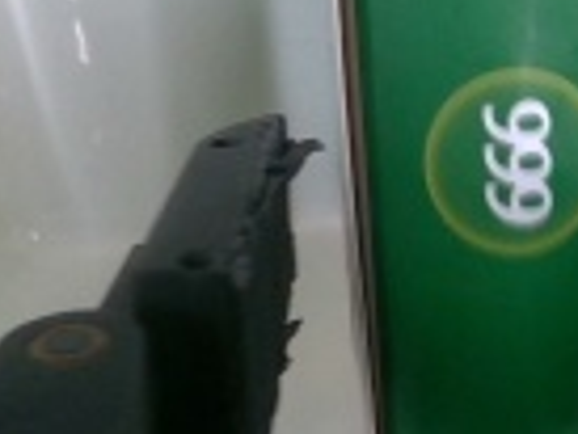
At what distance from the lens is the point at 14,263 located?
0.23m

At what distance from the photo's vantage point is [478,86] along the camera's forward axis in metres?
0.08

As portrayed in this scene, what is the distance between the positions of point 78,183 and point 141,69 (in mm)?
32

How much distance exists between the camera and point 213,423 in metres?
0.08

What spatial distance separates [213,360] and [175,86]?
0.15m

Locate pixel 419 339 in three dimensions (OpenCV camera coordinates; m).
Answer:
(0.012, 0.011, 0.084)

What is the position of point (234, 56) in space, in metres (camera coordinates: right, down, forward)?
(-0.013, -0.038, 0.218)

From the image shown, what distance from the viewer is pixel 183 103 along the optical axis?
22.1cm

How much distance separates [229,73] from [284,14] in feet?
0.06

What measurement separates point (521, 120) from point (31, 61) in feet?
0.54

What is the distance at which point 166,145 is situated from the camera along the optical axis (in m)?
0.22

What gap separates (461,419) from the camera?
0.09 m

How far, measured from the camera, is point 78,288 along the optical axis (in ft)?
0.75

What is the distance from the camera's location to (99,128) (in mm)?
223

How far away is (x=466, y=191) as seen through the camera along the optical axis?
0.08 m

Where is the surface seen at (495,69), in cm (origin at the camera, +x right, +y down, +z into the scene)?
(1.7, -1.2, 7.5)
